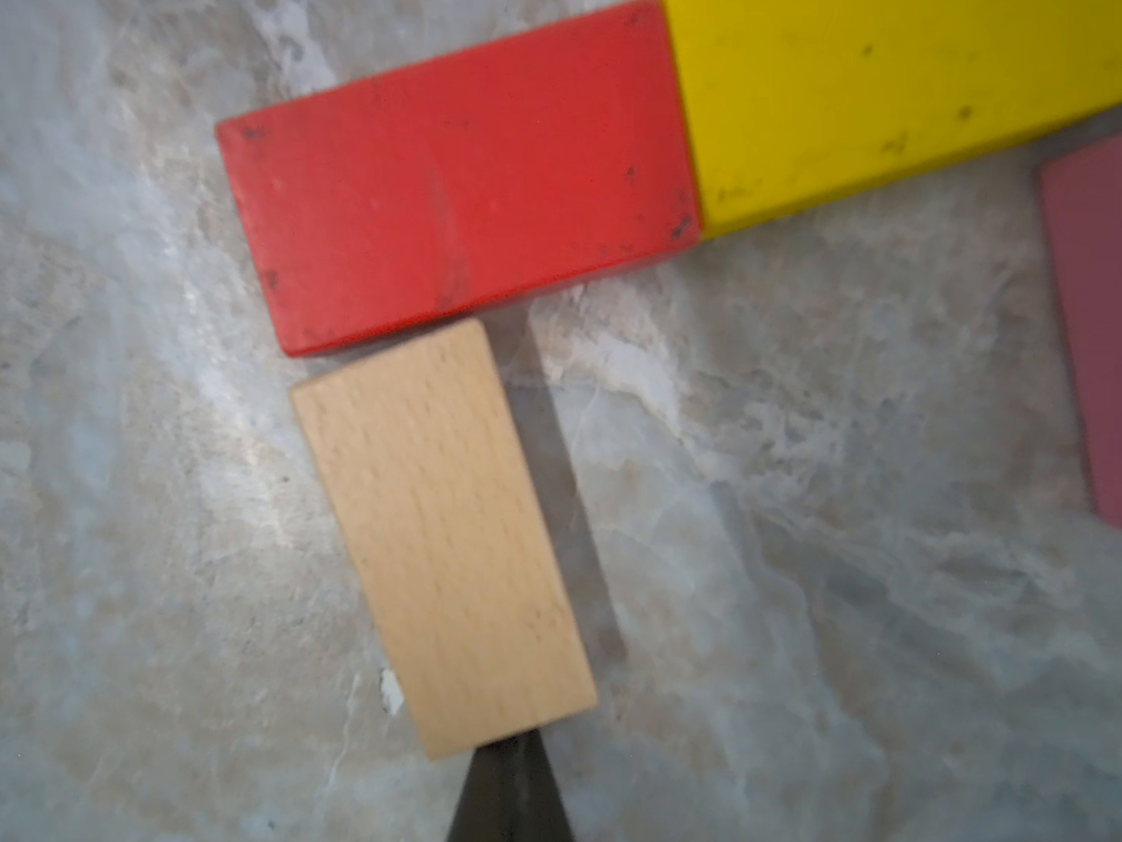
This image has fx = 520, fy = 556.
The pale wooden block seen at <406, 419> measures 0.028 m across.
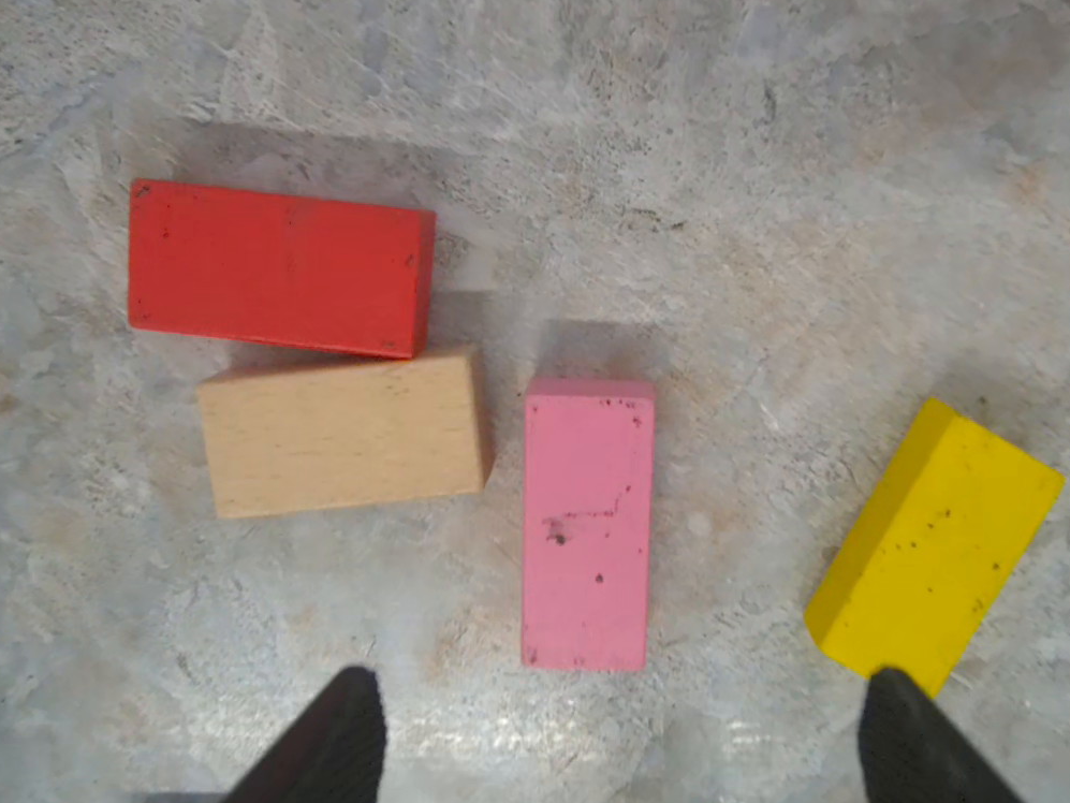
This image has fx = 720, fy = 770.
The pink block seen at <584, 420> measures 0.028 m across.
